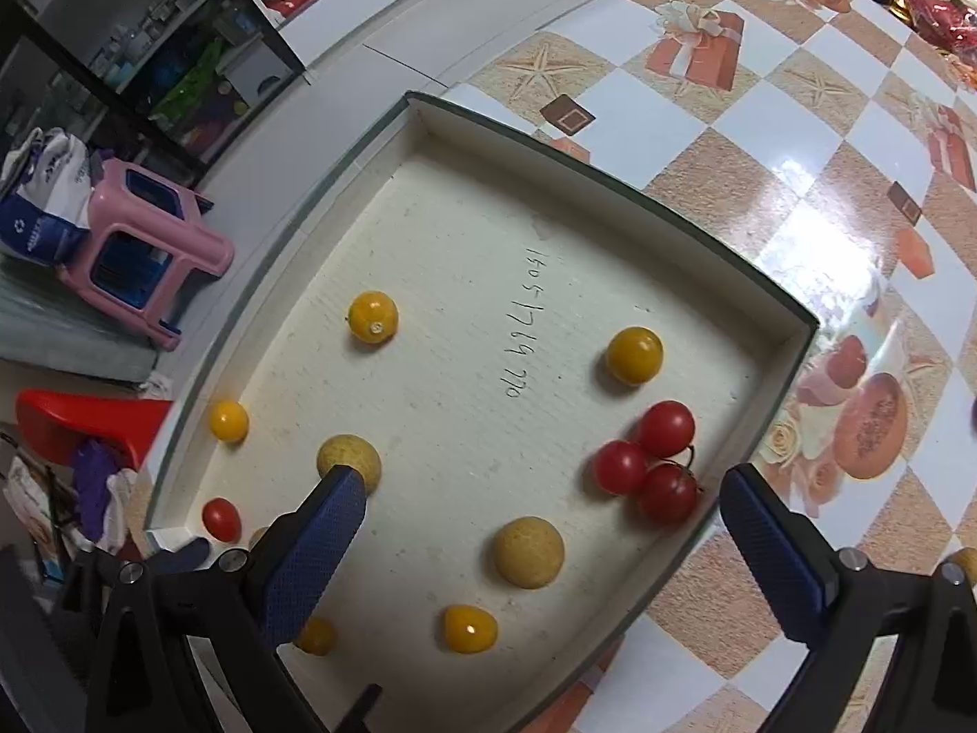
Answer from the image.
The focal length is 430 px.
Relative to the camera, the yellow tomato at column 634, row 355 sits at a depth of 15.0 centimeters.
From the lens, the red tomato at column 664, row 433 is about 14.4 centimeters away.
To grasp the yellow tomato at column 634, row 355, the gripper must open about 2.2 centimeters.
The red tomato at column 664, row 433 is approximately 2.1 centimeters in width.
